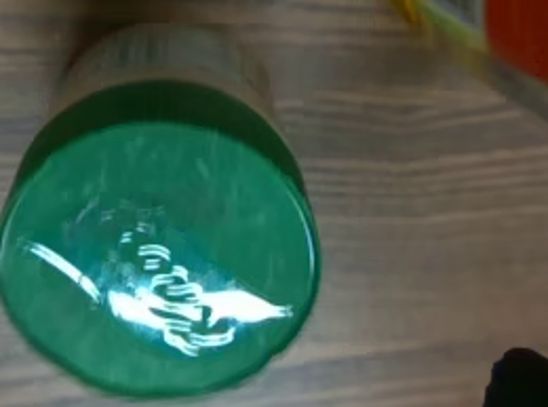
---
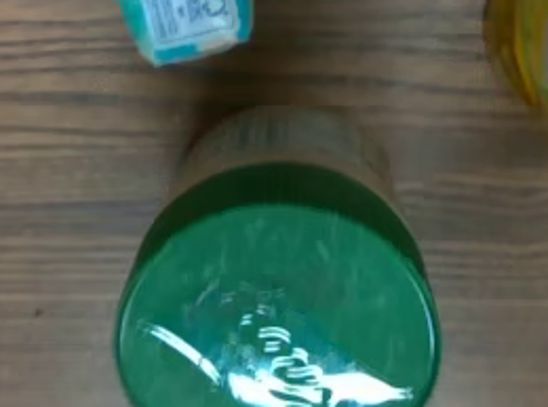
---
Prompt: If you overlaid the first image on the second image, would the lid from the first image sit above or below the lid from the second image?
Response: above

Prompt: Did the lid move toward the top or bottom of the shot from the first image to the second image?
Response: bottom

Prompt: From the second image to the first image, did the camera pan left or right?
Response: right

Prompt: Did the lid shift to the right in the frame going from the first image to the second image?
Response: yes

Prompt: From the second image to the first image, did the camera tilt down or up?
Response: down

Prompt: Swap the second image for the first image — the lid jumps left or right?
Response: left

